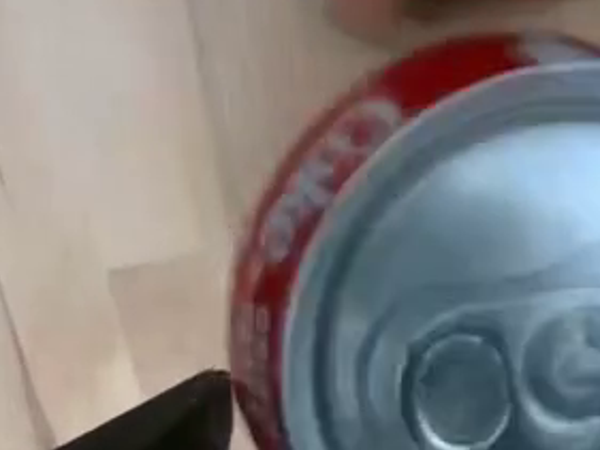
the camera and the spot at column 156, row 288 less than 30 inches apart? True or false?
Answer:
True
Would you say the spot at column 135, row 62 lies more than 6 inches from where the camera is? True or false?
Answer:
True
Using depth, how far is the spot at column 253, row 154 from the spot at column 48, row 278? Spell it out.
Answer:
Four inches
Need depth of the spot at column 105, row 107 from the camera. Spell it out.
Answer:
Thirteen inches
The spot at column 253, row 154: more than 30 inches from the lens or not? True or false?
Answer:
False
